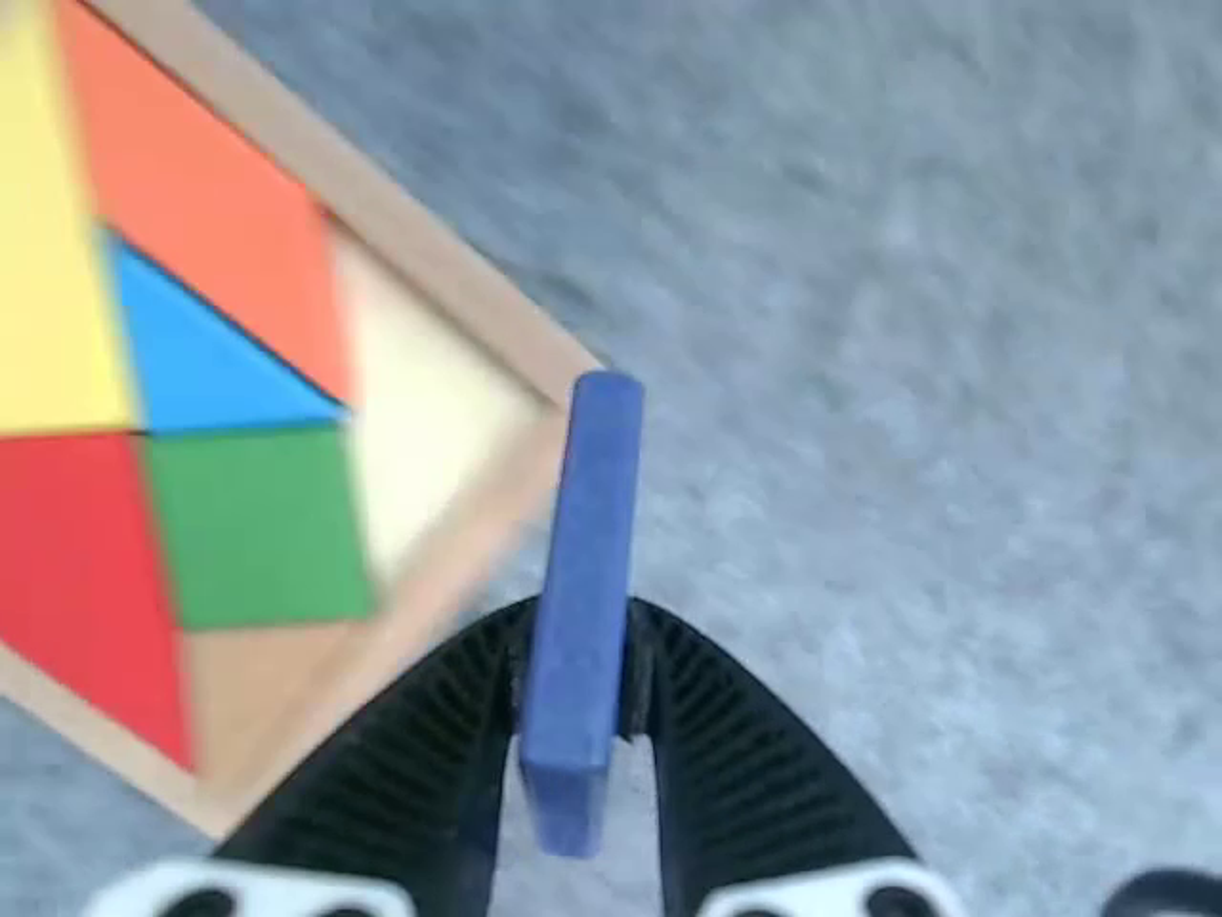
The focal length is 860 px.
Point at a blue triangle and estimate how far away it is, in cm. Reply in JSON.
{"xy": [205, 377], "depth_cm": 14.8}
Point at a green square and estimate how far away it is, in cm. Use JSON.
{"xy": [256, 514], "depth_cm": 15.4}
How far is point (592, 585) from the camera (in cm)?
10.4
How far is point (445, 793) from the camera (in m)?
0.087
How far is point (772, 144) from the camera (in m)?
0.153
